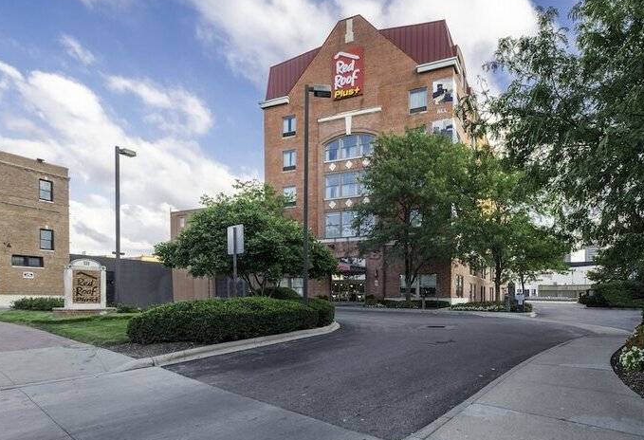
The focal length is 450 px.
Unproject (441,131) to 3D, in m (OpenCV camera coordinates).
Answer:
(9.73, -7.20, 35.90)

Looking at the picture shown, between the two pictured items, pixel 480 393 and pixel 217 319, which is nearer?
pixel 480 393

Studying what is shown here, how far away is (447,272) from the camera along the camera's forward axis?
119 feet

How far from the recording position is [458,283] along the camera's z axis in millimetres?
38471

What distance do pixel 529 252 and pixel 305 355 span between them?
29.7 metres

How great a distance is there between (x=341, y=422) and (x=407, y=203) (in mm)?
28991

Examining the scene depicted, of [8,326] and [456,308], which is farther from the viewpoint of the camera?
[456,308]

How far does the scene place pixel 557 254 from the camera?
3567 cm

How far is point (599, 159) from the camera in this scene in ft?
17.0

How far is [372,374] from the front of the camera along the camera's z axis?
26.4 feet

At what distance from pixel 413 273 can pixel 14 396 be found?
3190 cm

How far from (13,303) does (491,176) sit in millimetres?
31296

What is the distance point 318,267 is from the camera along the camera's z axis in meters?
23.1

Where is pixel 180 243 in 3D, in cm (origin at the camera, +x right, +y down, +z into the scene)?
(-643, 106, 2072)

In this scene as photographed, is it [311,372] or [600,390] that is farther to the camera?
[311,372]

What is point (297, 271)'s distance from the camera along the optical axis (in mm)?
21784

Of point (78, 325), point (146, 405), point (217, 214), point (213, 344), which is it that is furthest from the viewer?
point (217, 214)

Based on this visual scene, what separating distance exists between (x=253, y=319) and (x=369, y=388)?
490 cm

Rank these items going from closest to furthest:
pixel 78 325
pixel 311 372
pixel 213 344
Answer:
pixel 311 372
pixel 213 344
pixel 78 325

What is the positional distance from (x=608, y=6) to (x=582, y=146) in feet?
7.49

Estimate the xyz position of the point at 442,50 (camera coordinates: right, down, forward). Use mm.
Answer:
(10536, -14776, 38446)

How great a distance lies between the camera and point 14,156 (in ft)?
119

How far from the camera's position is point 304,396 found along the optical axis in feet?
21.7
